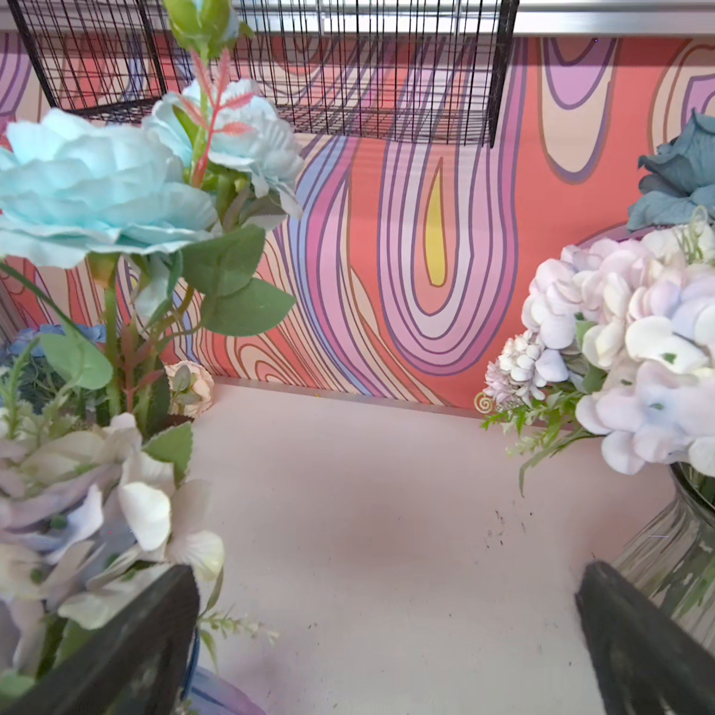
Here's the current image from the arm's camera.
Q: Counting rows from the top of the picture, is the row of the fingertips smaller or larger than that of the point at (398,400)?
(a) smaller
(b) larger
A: (b) larger
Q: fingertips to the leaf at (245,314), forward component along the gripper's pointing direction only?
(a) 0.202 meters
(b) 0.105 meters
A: (b) 0.105 meters
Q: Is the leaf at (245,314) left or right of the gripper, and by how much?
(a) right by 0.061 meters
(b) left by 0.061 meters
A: (b) left by 0.061 meters
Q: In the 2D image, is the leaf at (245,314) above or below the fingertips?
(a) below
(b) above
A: (b) above
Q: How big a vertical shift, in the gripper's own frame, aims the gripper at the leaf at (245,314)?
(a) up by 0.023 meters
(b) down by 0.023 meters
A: (a) up by 0.023 meters
